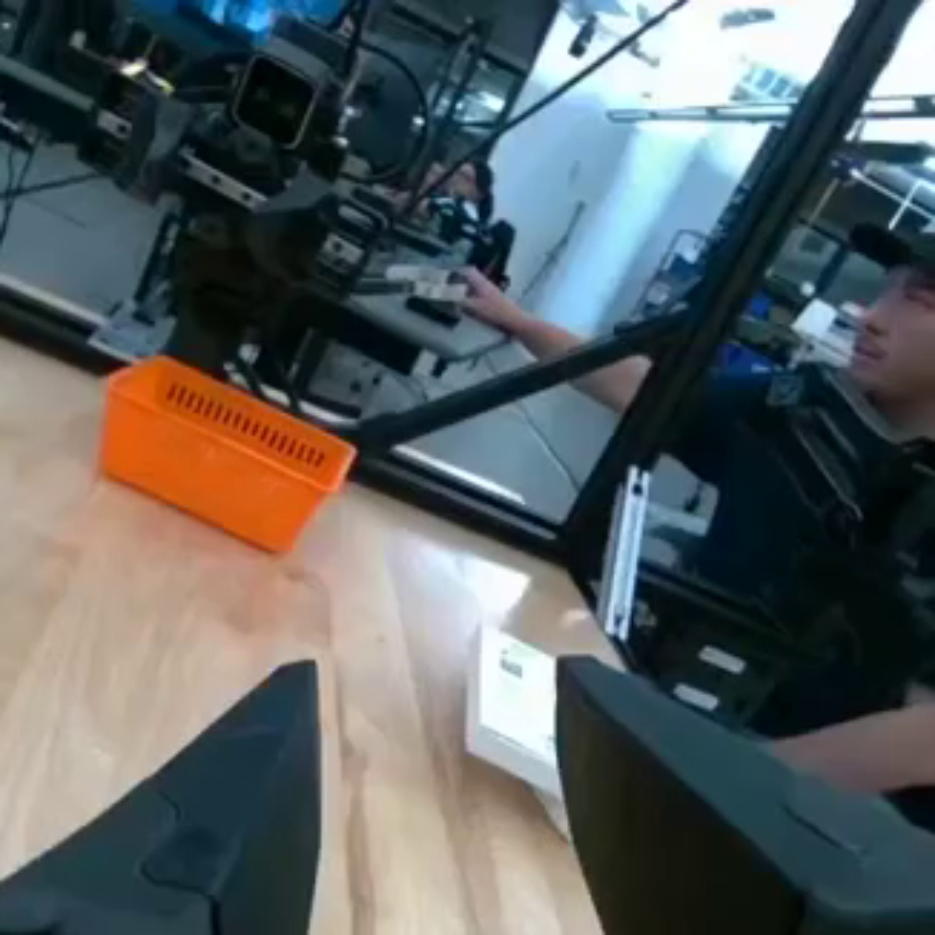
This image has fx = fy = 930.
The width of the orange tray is 13.5 cm.
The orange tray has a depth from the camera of 54.4 cm.
